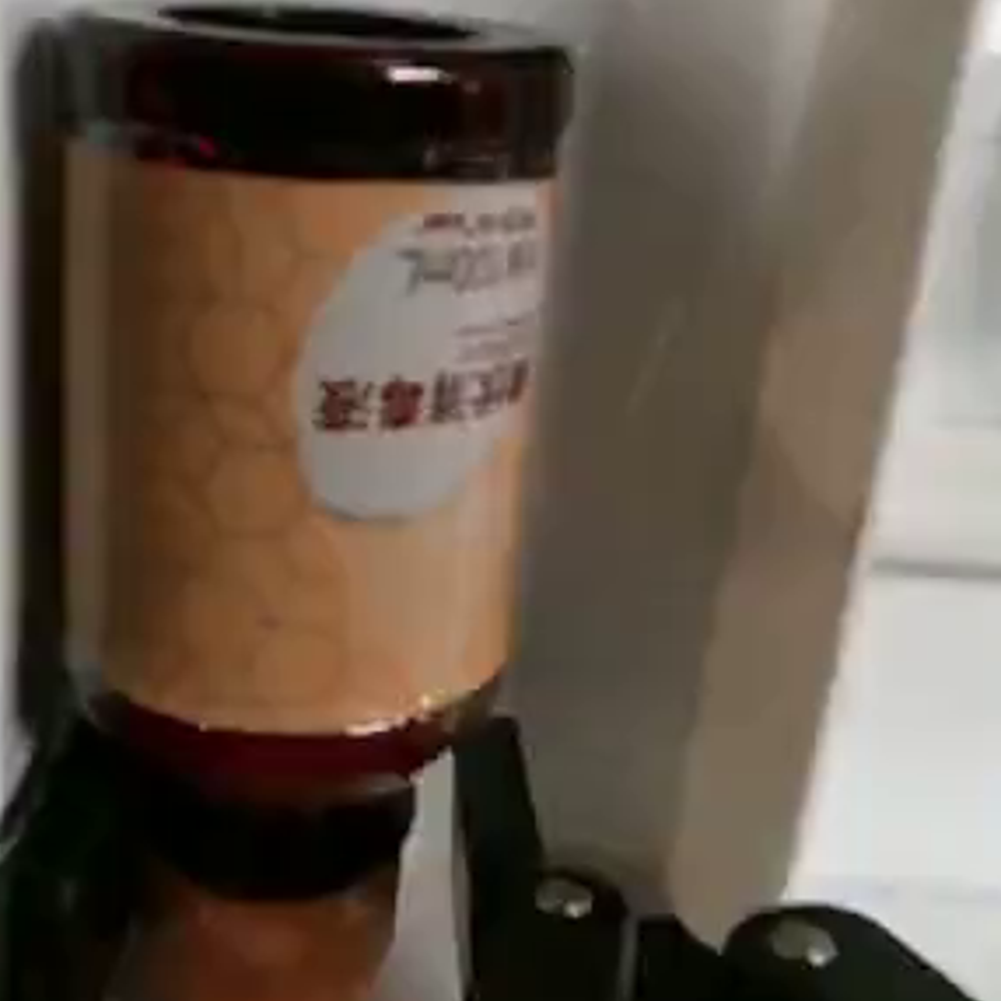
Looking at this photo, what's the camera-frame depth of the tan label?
10.9cm.
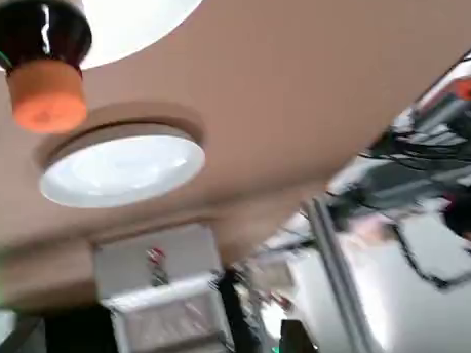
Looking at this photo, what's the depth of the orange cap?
14.0cm.
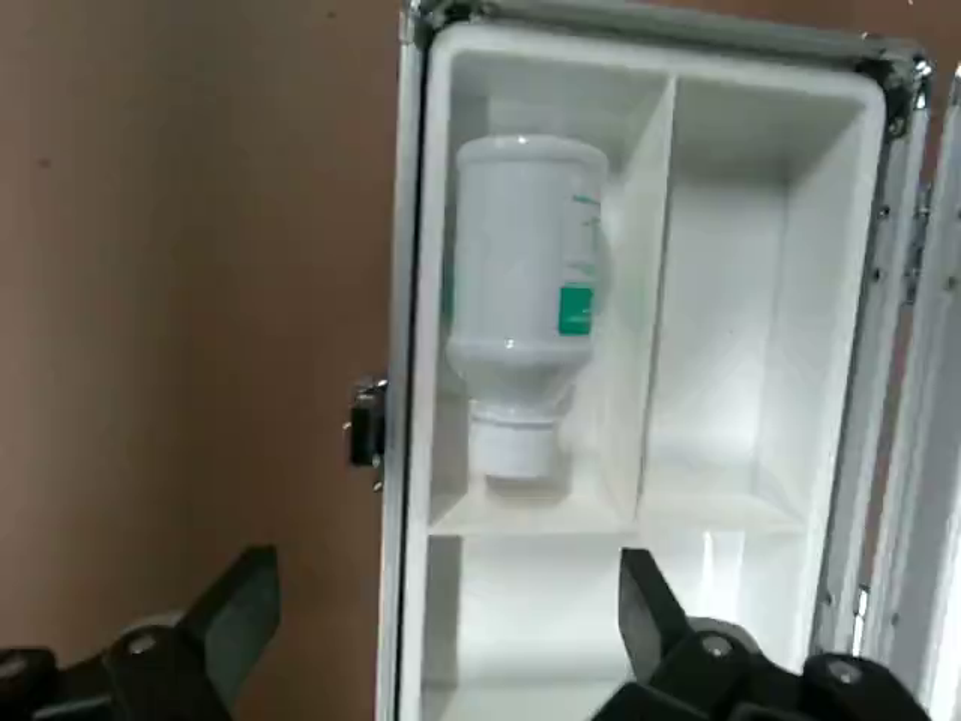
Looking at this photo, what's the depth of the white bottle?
16.1cm.
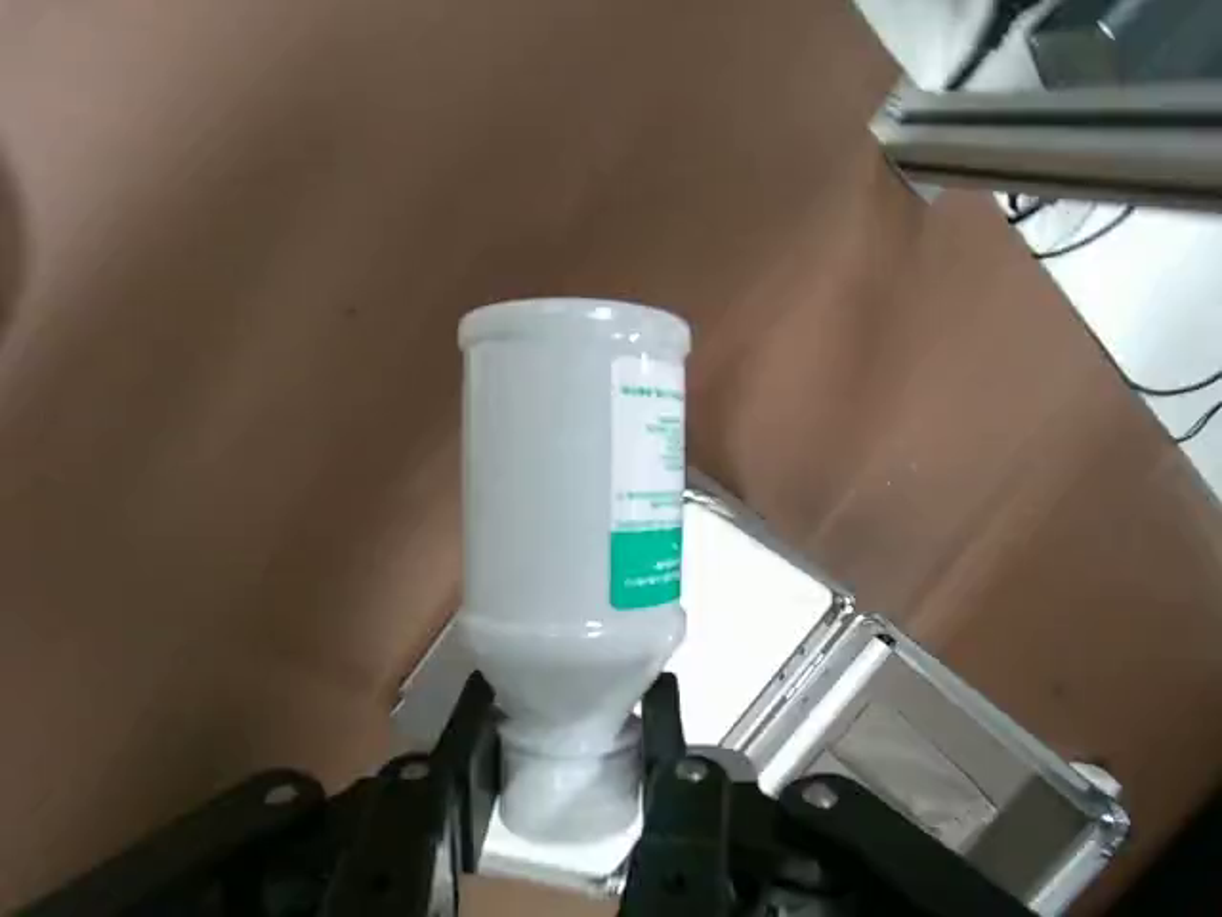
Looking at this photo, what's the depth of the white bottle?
12.7cm.
